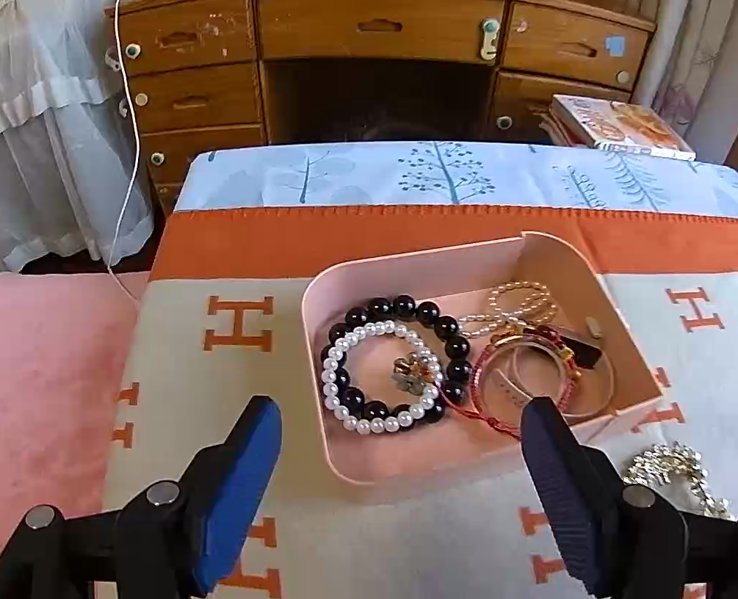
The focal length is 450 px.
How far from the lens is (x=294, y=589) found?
18.9 centimetres

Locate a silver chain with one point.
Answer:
(675, 468)

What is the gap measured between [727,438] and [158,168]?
1.205 meters

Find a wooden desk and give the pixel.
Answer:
[384,36]

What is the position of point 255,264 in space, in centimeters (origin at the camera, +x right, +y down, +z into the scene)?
(-8.2, -2.5, 32.2)

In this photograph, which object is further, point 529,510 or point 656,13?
point 656,13

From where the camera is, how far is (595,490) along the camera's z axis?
0.074 metres

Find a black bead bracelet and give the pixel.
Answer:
(449, 340)

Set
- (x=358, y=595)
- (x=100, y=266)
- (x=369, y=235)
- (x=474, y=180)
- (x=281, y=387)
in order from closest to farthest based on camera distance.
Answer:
1. (x=358, y=595)
2. (x=281, y=387)
3. (x=369, y=235)
4. (x=474, y=180)
5. (x=100, y=266)

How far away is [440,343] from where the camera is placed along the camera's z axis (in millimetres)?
278

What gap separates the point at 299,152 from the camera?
416mm

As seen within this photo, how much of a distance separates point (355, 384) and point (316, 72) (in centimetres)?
109.8

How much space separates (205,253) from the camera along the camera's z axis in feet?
1.075

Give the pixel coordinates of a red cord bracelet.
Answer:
(489, 381)

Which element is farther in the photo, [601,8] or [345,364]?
[601,8]

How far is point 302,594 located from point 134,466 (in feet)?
0.392

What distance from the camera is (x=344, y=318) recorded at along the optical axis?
0.280 meters

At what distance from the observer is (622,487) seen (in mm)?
74

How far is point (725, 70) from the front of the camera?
649mm

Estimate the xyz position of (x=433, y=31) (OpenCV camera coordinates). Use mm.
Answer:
(121, -528, 774)

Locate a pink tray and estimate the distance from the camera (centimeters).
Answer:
(369,464), 23.1 centimeters

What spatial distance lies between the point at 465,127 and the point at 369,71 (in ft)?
0.999

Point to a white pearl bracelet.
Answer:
(335, 372)
